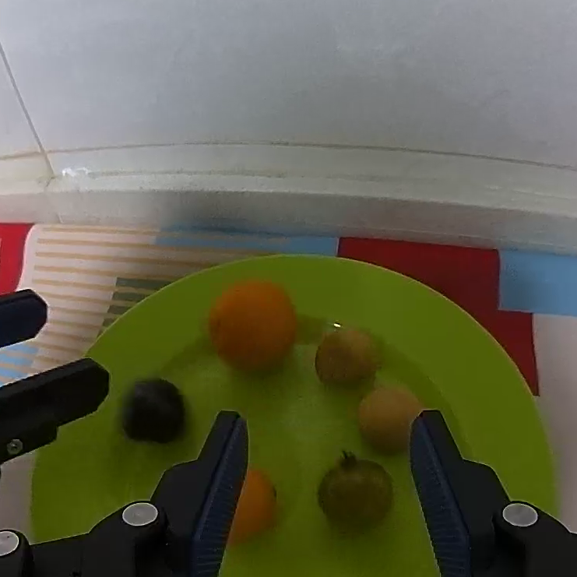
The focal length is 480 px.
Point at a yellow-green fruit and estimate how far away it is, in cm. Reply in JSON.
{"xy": [388, 411], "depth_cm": 18.4}
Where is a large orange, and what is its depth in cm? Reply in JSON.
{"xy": [254, 312], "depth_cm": 20.0}
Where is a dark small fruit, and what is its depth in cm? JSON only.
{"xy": [155, 411], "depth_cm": 18.3}
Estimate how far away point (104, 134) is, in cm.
24.4
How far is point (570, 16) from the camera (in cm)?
16.0
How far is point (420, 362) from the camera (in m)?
0.21
